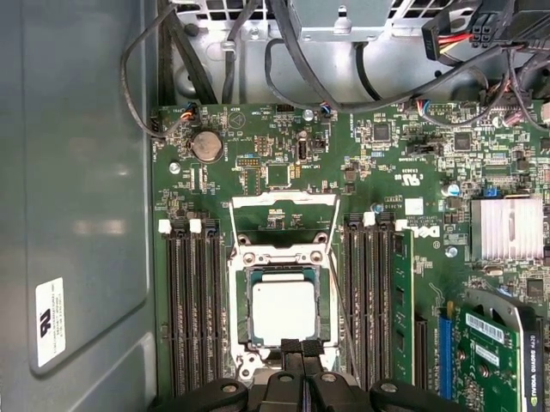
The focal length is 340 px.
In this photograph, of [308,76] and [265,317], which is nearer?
[308,76]

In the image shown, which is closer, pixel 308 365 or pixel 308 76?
pixel 308 365

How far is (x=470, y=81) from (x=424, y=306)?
0.172 m

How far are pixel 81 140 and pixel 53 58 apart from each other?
1.37 inches

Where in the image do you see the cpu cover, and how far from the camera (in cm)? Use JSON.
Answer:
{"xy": [284, 254], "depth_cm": 23.2}

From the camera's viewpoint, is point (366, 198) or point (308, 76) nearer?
point (308, 76)

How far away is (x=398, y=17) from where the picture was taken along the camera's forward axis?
0.798 feet

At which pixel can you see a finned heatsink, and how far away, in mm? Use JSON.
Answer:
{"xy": [511, 227], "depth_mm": 231}

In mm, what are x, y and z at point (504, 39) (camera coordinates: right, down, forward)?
(134, -99, 195)

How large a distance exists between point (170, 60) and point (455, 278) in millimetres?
263

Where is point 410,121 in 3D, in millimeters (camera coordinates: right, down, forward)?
(96, -63, 240)

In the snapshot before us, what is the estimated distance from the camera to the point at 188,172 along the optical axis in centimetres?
23.9

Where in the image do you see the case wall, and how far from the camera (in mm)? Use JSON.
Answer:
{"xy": [78, 197], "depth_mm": 151}

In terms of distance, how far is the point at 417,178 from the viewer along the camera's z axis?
240 millimetres

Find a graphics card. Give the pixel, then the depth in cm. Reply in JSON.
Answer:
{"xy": [503, 352], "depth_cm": 17.9}

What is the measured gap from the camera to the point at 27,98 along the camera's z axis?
0.395ft

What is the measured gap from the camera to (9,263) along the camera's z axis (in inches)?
4.33

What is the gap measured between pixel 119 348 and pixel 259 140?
15.6cm

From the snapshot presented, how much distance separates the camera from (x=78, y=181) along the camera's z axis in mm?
152

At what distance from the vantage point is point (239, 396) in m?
0.096

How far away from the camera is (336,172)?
0.240 metres
